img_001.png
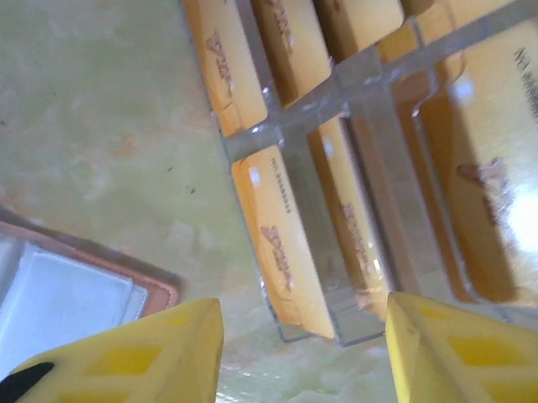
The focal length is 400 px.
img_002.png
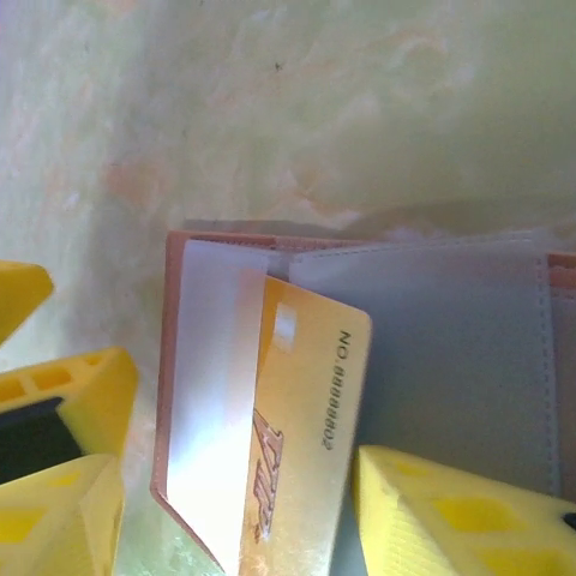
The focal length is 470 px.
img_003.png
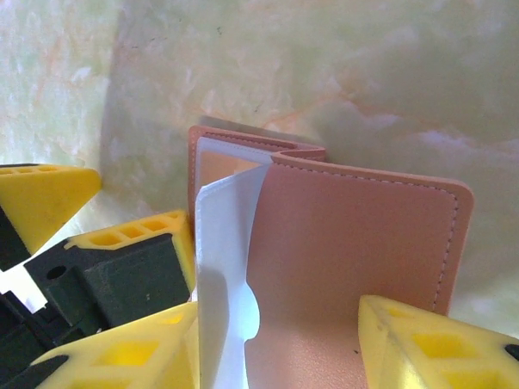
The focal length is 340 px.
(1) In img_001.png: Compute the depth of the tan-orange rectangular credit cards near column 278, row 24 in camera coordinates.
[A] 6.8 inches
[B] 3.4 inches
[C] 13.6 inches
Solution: [A]
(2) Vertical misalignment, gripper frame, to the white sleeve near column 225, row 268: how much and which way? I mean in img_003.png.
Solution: 0.2 inches up
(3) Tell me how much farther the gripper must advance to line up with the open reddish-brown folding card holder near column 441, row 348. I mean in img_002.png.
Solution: 0.4 inches
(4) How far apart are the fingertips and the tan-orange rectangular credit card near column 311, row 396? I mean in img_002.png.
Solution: 0.9 inches
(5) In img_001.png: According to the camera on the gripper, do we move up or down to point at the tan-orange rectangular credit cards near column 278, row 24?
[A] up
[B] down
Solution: [A]
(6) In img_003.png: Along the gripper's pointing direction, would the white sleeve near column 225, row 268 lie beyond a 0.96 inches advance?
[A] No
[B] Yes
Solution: [A]
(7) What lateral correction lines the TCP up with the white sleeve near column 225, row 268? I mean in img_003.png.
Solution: 0.7 inches left
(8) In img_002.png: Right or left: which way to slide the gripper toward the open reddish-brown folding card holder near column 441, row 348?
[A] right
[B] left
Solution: [A]
